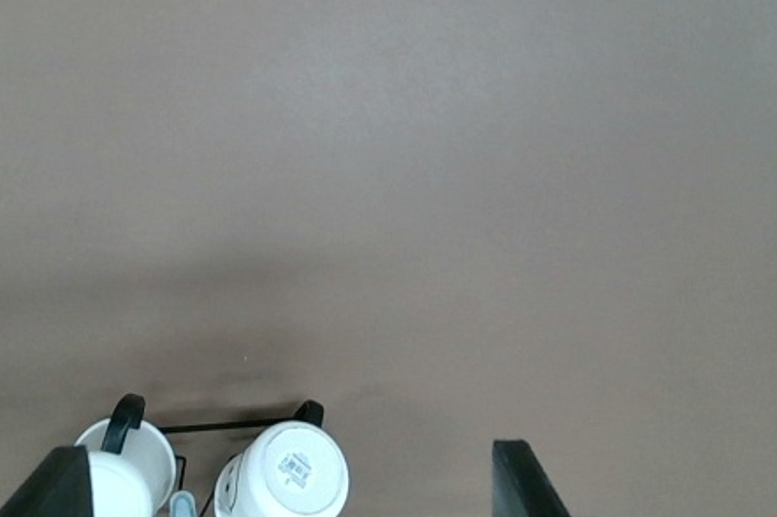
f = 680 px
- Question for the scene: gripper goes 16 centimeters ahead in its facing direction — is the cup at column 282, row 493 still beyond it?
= yes
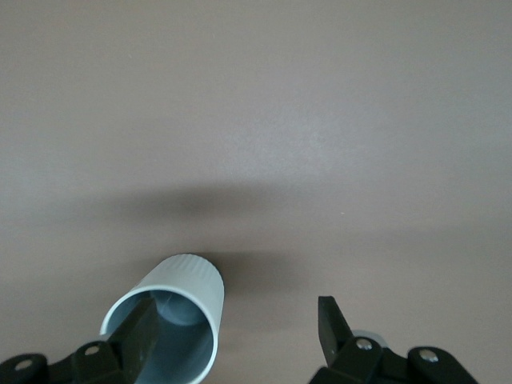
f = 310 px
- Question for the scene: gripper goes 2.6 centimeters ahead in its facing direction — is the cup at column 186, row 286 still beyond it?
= yes
